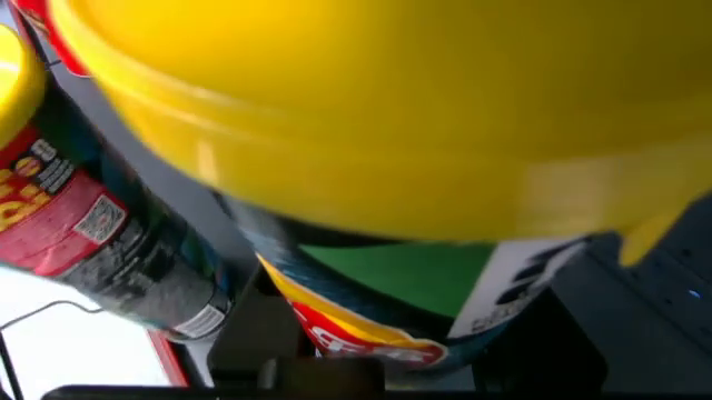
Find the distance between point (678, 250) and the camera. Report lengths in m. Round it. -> The distance between the lens and point (678, 250) is 0.23 m.
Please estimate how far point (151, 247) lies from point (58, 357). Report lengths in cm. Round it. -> Taking depth into account, point (151, 247) and point (58, 357) are 19 cm apart.
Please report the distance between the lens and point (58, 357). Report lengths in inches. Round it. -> Measured from the camera, point (58, 357) is 11 in away.
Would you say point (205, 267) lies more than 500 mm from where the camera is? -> No
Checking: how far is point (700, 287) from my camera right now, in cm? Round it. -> Seen from the camera, point (700, 287) lies at a depth of 23 cm.
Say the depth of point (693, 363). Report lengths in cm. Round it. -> The range from the camera to point (693, 363) is 25 cm.
